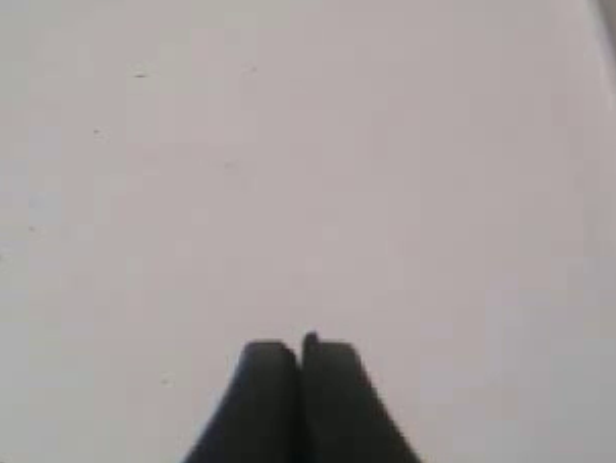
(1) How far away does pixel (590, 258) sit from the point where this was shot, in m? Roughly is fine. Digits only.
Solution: 0.29
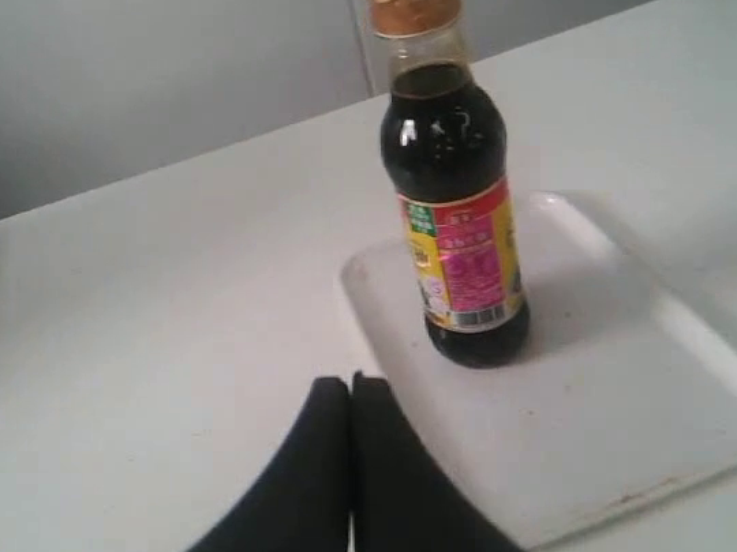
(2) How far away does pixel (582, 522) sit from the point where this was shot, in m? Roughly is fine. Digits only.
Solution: 0.33
